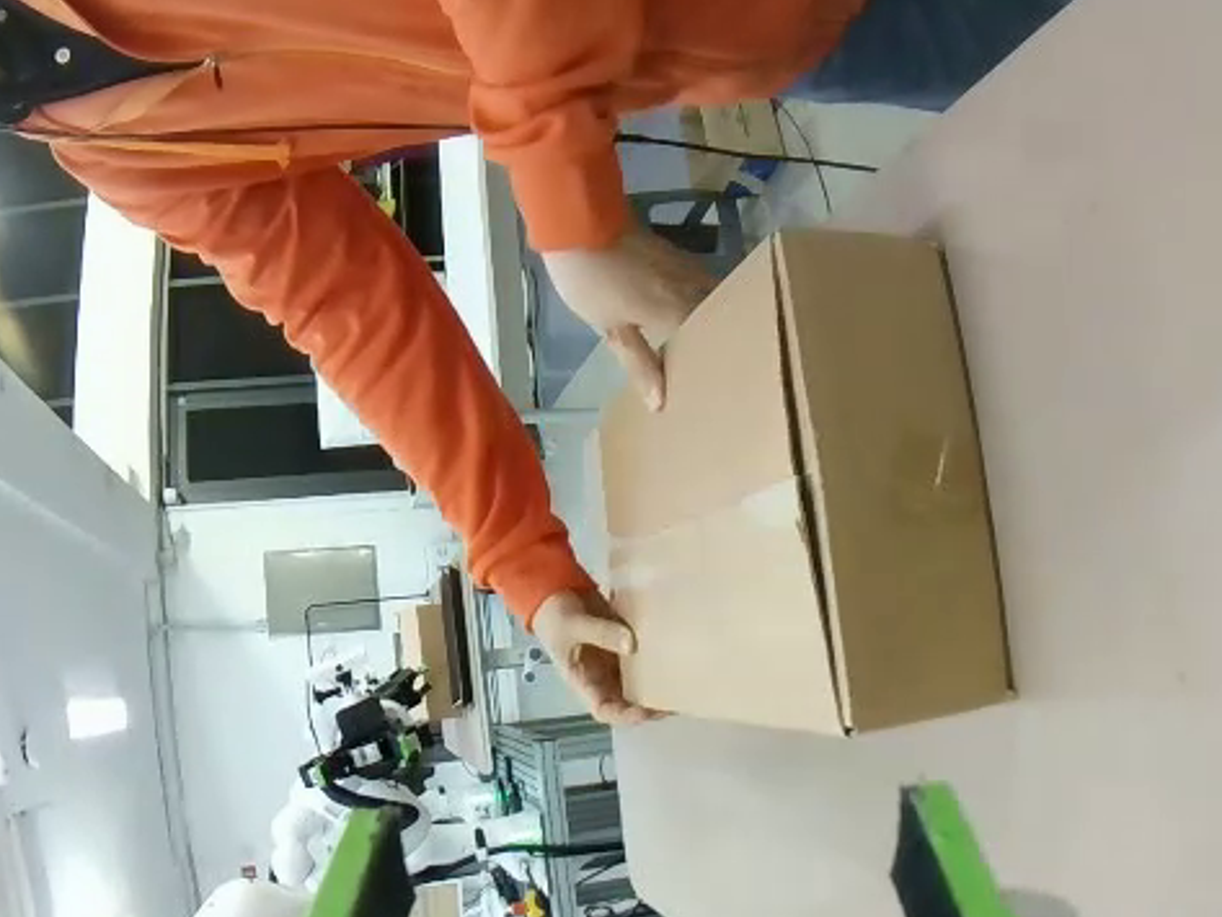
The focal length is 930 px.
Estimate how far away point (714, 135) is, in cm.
220.6
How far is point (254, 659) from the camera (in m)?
5.19
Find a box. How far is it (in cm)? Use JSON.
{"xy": [799, 525], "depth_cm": 42.8}
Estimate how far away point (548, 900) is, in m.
2.33
